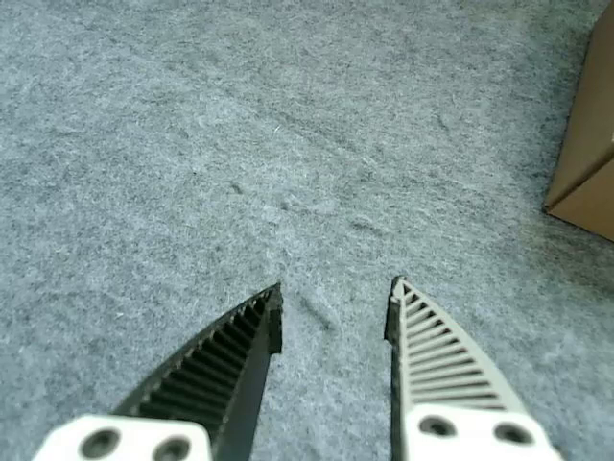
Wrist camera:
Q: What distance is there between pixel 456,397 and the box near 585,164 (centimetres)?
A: roughly 14 centimetres
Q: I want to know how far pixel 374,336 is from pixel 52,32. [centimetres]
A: Straight line: 24 centimetres.
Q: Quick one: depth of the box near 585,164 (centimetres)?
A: I'd estimate 17 centimetres.
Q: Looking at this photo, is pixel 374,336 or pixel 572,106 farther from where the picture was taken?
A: That's pixel 572,106.
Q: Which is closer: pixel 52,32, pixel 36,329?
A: Pixel 36,329 is nearer.
